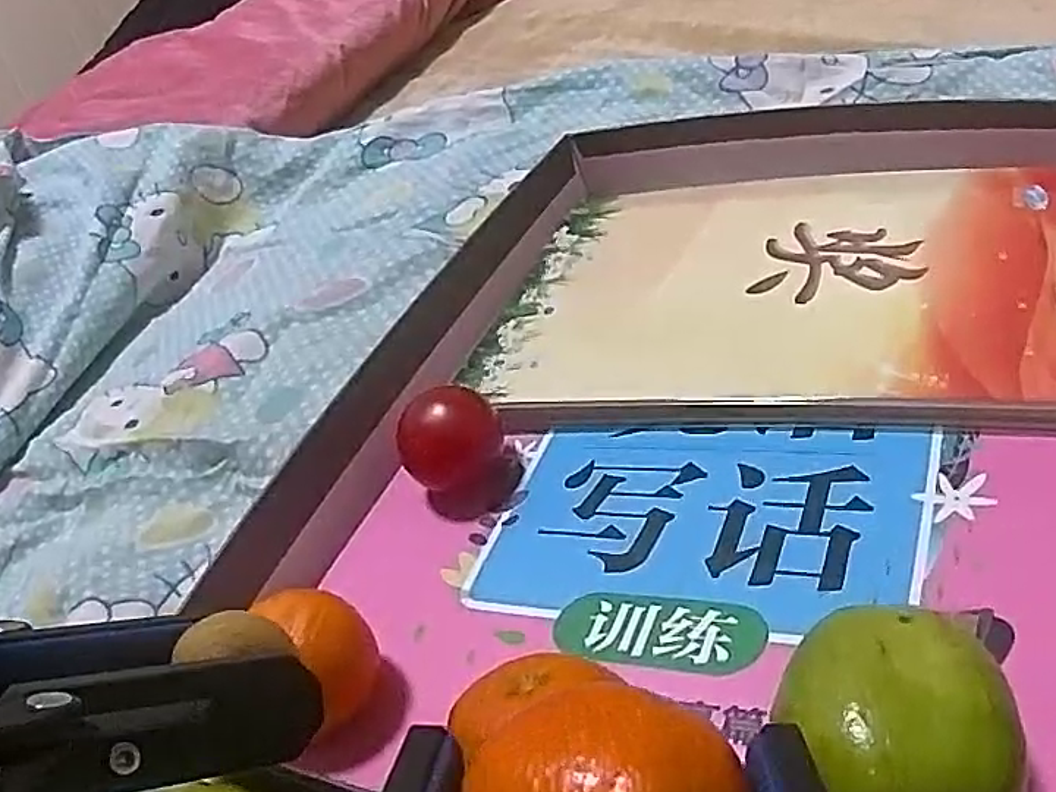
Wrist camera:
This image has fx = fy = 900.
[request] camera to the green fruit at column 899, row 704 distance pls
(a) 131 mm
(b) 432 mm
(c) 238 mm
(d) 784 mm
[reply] a
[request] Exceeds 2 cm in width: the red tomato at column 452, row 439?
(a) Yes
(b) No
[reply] a
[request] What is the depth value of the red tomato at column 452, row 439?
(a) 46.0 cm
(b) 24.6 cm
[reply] b
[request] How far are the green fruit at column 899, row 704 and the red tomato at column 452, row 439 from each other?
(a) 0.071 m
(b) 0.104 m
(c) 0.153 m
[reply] c
